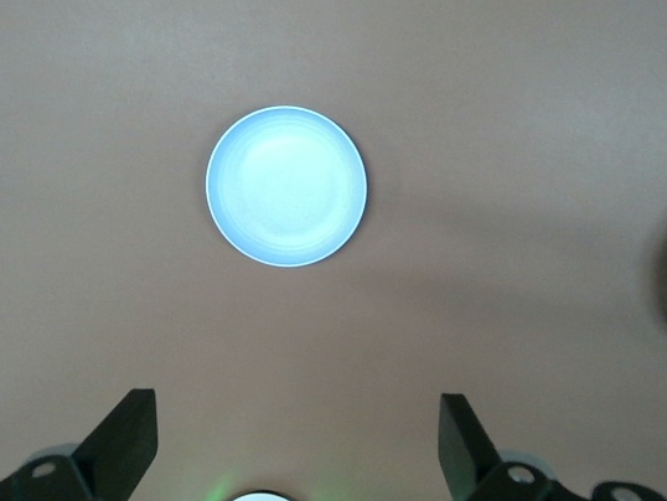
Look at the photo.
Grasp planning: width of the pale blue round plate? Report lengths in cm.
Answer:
roughly 20.0 centimeters
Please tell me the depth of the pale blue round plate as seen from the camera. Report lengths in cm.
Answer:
roughly 61.4 centimeters
